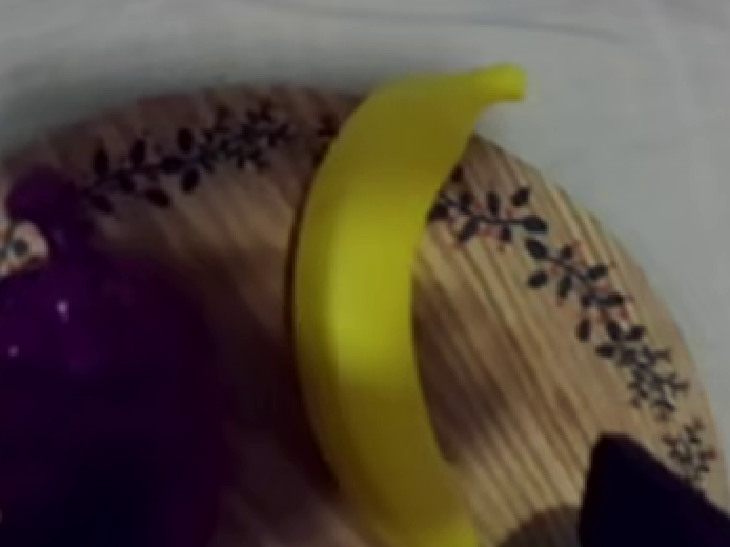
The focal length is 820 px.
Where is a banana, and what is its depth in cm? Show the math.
Location: (404, 135)
Edges: (374, 531), (419, 76)
Span in the image = sqrt((419 - 374)^2 + (531 - 76)^2) = 457 px
True span: about 12.7 cm
Depth = focal length * true span / span in the image = 820 * 12.7 / 457 = 22.8 cm
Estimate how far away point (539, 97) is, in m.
0.260
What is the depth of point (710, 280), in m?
0.277
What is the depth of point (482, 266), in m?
0.246
